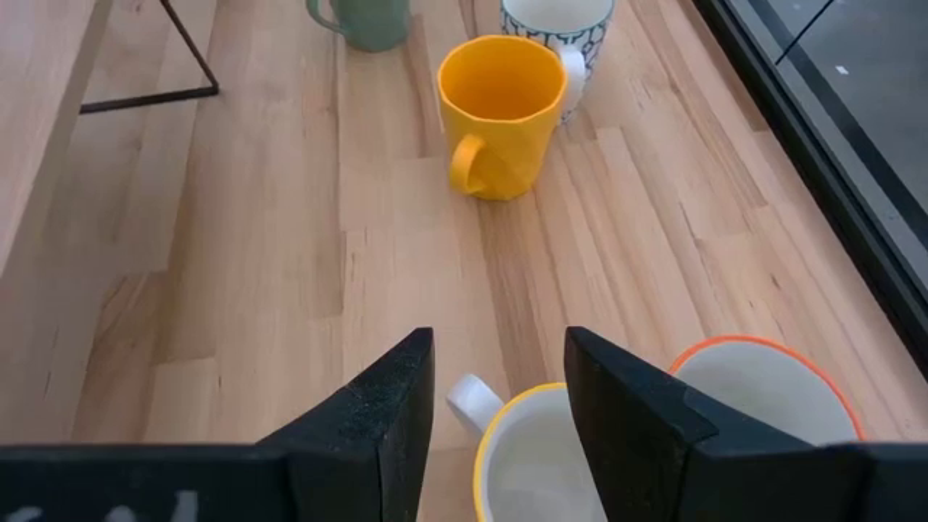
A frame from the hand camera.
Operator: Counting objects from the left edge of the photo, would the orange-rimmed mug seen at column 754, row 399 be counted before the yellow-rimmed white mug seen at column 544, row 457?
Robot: no
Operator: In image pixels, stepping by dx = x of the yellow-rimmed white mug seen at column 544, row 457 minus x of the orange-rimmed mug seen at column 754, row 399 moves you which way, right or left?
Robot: left
